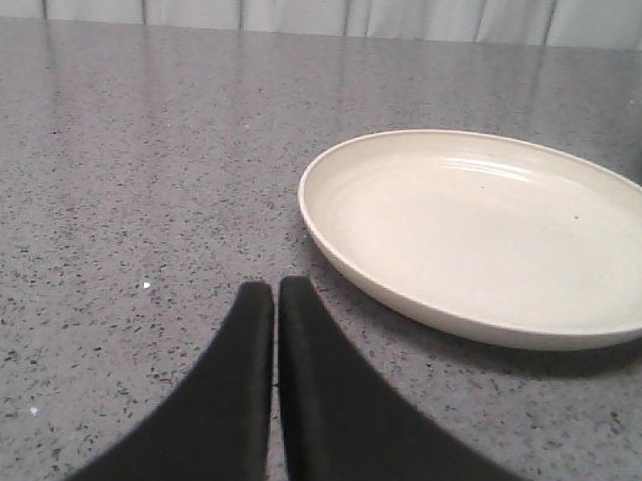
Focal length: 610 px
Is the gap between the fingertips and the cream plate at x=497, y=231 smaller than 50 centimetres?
Yes.
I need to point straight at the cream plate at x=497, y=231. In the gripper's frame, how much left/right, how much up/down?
12.7 centimetres to the right; 8.5 centimetres down.
